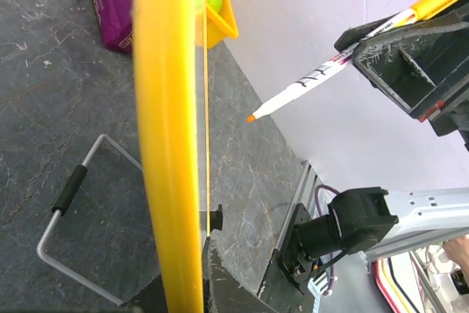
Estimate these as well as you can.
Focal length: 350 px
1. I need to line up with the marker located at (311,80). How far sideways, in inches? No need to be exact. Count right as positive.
3
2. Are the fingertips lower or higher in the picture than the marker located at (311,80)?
Lower.
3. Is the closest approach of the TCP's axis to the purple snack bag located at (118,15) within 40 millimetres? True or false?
False.
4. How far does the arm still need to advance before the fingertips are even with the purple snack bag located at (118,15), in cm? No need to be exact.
34
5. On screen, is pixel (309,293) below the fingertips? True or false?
True.
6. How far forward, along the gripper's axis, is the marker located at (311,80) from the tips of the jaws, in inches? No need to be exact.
5
